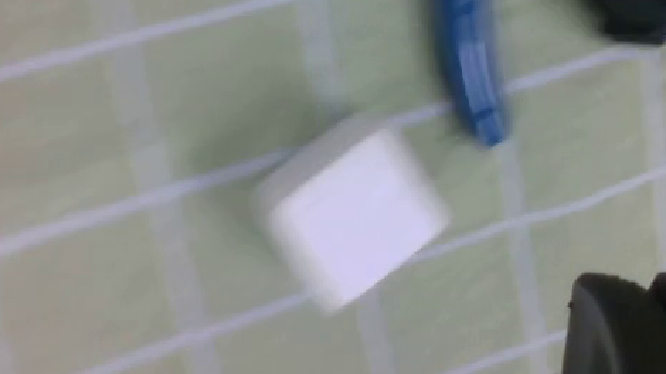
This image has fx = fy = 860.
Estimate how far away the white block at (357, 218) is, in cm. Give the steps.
True size ≈ 4.0 cm
Edge pixels: (306, 146), (395, 271)
Size in pixels = sqrt((395 - 306)^2 + (271 - 146)^2) = 153 px
Distance from the camera = focal length * true size / size in pixels = 860 * 4.0 / 153 = 22.5 cm
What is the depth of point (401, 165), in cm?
21.0
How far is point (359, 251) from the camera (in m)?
0.21
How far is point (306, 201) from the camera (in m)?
0.20
